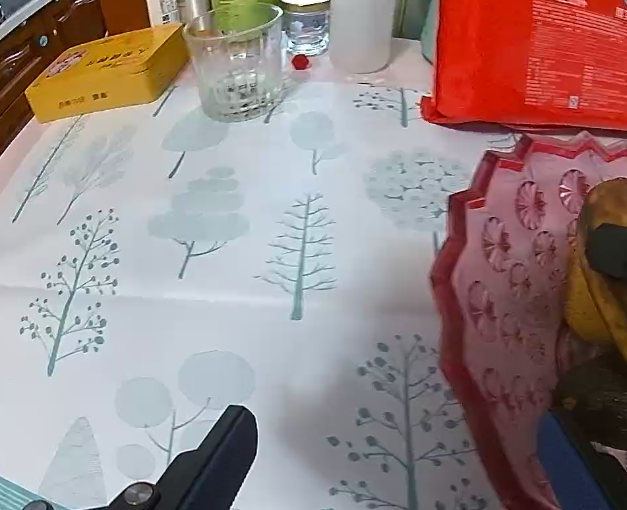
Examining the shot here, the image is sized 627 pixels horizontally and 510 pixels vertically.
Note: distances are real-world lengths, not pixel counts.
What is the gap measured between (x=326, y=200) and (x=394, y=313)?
0.10 meters

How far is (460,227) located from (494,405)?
8.2 cm

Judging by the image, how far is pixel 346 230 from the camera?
10.35 inches

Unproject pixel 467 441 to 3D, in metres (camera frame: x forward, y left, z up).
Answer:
(0.180, -0.077, -0.095)

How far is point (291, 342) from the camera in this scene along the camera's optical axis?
8.64 inches

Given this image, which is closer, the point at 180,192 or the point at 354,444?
the point at 354,444

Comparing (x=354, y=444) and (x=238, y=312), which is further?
(x=238, y=312)

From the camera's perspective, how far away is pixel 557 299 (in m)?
0.22

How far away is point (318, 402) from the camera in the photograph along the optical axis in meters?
0.20

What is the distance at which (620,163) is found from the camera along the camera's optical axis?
0.21 metres

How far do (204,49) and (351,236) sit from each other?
19.2cm

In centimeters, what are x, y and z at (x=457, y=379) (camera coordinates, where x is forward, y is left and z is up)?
(13.1, -5.0, -4.3)

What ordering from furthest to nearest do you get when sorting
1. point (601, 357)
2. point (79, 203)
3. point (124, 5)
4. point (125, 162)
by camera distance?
1. point (124, 5)
2. point (125, 162)
3. point (79, 203)
4. point (601, 357)

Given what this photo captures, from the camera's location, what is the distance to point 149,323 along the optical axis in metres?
0.23

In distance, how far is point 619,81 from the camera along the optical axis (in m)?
0.27

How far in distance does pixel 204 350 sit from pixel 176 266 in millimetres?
64

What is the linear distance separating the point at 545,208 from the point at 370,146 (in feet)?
0.48

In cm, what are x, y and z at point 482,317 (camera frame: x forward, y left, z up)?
(17.0, -7.6, -2.8)

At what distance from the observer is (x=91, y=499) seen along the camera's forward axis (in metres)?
0.17

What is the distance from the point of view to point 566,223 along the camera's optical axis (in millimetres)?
222

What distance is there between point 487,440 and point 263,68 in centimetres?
31.6

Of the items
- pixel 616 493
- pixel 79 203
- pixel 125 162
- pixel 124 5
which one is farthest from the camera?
pixel 124 5

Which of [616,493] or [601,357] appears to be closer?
[616,493]
